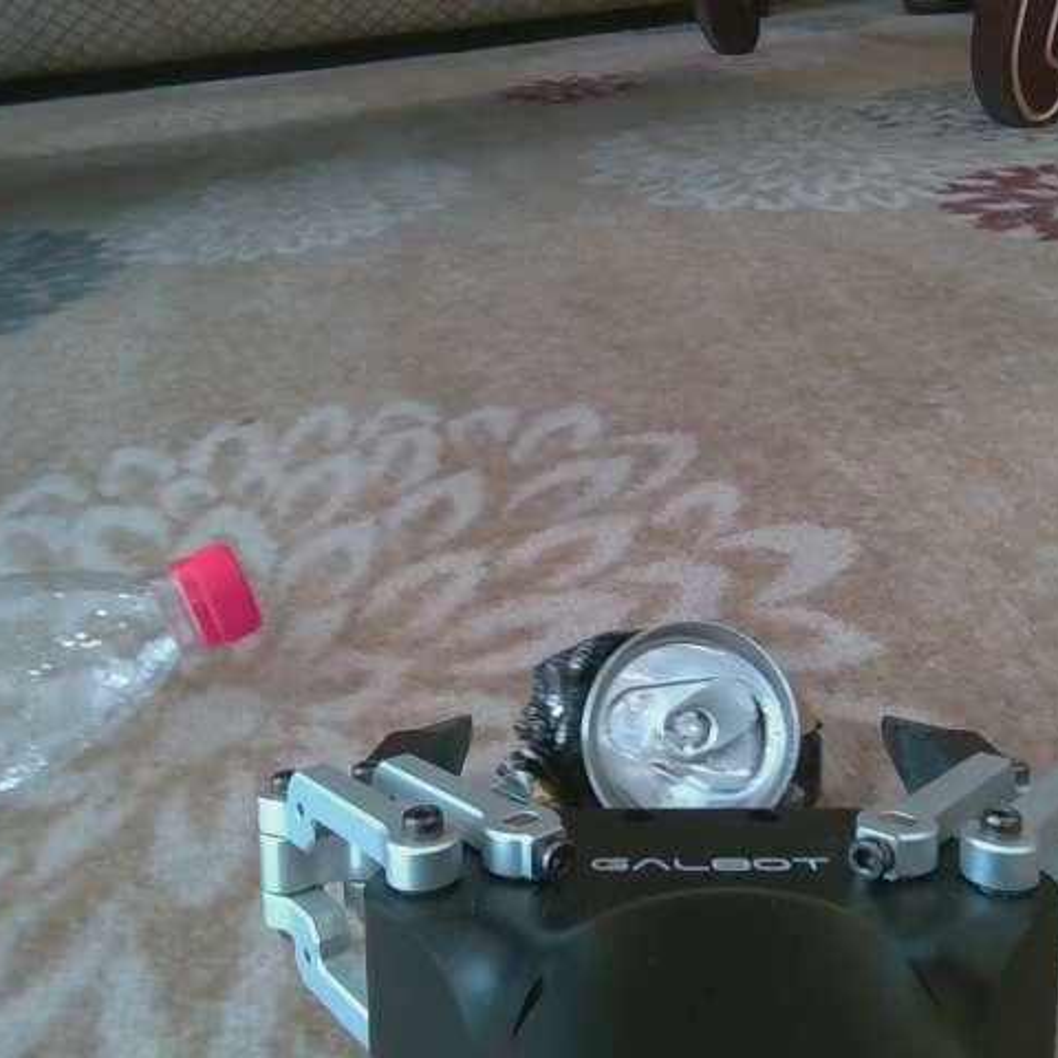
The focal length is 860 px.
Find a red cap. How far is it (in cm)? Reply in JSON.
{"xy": [210, 578], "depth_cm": 26.5}
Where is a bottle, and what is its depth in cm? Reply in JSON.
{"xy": [54, 655], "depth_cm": 25.3}
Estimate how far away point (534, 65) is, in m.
1.396
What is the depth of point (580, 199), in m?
0.727
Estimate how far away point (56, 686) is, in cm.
25.5
